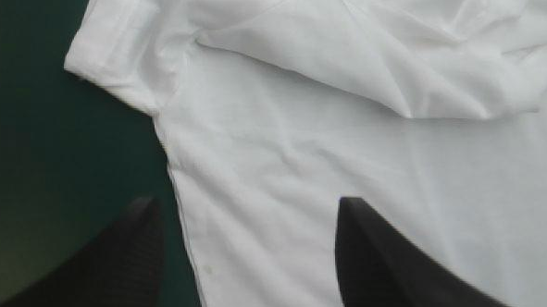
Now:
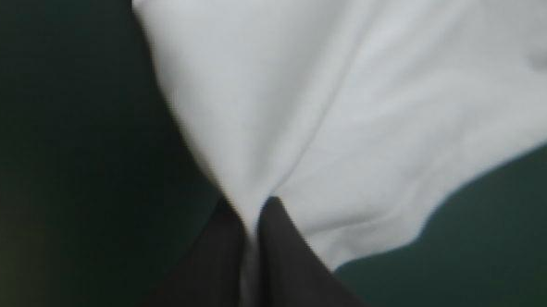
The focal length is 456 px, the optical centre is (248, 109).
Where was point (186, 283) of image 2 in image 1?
on the gripper
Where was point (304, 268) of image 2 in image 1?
on the gripper
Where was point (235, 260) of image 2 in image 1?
on the gripper
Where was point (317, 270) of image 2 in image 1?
on the gripper
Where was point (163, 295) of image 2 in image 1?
on the gripper
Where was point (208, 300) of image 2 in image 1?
on the gripper
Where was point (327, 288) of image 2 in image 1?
on the gripper
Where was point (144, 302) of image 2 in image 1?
on the gripper
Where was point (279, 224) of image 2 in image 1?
on the gripper
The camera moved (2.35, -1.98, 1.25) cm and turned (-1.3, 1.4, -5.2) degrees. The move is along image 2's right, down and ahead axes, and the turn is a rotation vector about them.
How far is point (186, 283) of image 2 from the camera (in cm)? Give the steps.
Match in image 1: it moves with the camera, so can't triangulate
Depth ≈ 7.7 cm
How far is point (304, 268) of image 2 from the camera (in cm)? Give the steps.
Match in image 1: it moves with the camera, so can't triangulate
Depth ≈ 8.2 cm
